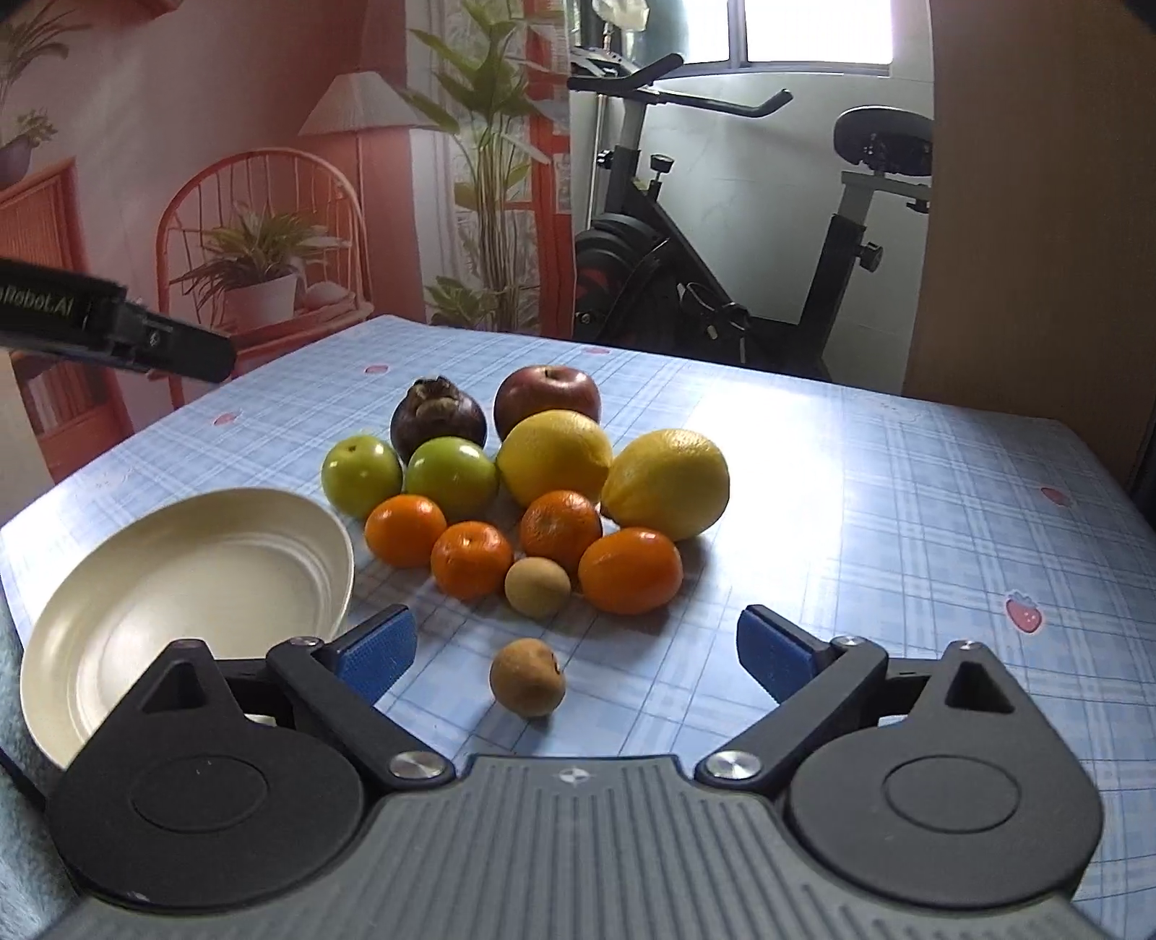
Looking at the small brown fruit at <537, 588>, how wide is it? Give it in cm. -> 2.8 centimeters
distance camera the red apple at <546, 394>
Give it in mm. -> 309 millimeters
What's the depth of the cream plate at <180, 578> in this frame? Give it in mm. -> 240 millimeters
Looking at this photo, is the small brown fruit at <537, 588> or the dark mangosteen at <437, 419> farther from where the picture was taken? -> the dark mangosteen
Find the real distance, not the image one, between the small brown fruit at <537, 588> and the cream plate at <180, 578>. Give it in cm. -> 20.4 centimeters
